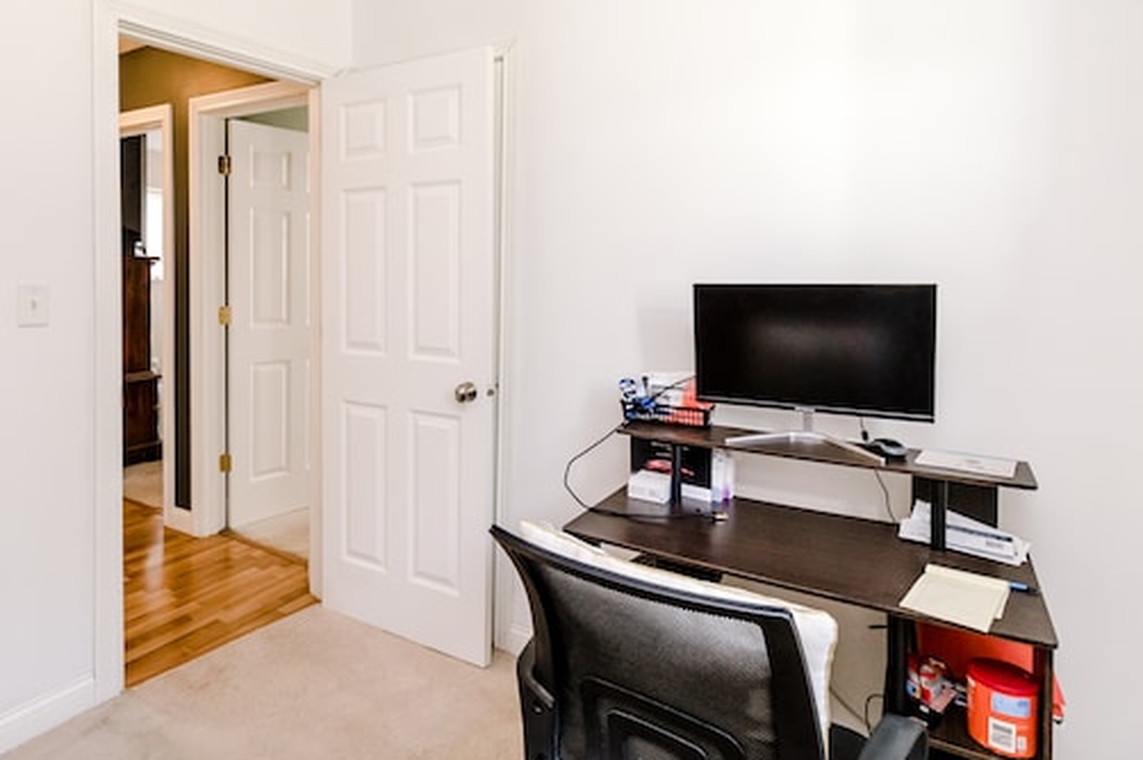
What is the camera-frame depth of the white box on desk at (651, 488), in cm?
201.2
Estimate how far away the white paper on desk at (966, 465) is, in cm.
163.7
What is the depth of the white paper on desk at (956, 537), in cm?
162.0
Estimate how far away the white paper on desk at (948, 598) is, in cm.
138.3
